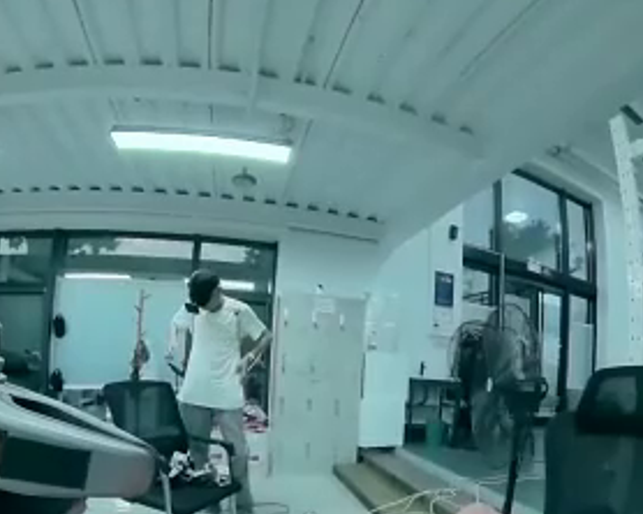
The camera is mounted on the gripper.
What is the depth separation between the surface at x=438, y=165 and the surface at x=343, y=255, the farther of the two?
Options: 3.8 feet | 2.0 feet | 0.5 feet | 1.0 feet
3.8 feet
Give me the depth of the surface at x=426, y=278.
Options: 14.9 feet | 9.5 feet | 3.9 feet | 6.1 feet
14.9 feet
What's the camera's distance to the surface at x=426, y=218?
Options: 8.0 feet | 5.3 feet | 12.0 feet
12.0 feet
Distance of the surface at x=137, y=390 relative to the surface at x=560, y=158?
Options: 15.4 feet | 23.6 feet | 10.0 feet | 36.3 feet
23.6 feet
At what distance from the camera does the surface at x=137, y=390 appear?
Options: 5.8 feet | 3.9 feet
5.8 feet
